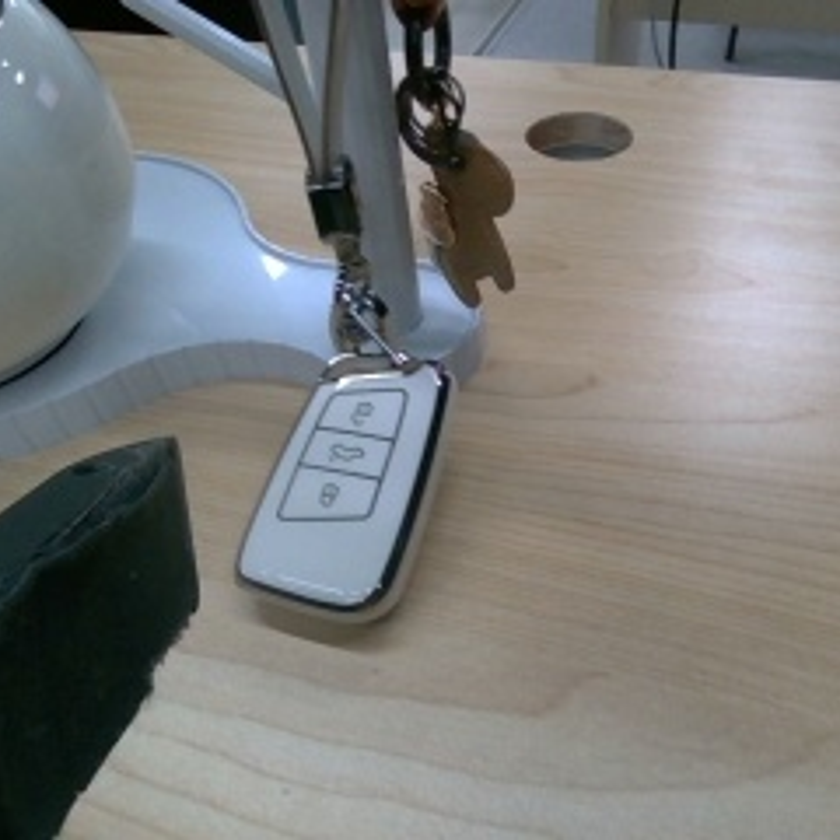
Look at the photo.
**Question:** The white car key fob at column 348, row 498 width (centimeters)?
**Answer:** approximately 3.9 centimeters

